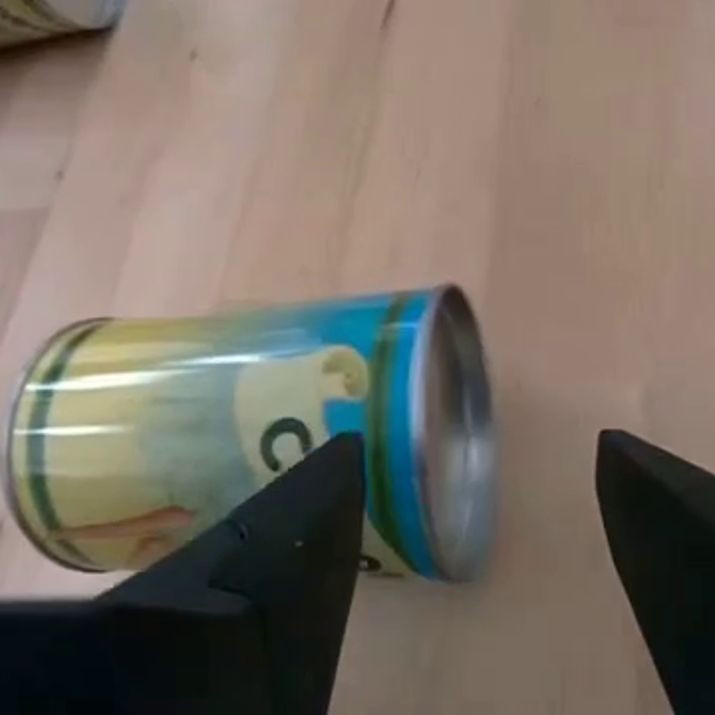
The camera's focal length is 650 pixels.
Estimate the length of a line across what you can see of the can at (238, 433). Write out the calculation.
Real size ≈ 11.4 cm
Endpoints: (6, 433), (493, 433)
Apparent size = 493 - 6 = 487 px
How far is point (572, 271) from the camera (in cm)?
19.3
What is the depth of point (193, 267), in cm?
23.4
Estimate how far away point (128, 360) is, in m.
0.144
